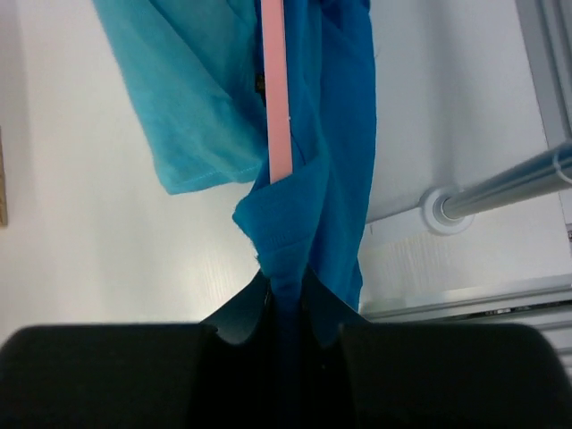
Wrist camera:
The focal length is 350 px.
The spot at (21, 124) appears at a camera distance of 0.521 m.
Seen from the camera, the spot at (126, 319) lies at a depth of 0.479 m.
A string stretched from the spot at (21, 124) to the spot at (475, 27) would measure 0.647 m.
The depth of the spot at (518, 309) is 0.406 m.
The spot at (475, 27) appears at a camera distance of 0.425 m.
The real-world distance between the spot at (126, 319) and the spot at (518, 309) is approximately 0.500 m.
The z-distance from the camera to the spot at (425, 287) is 0.419 m.
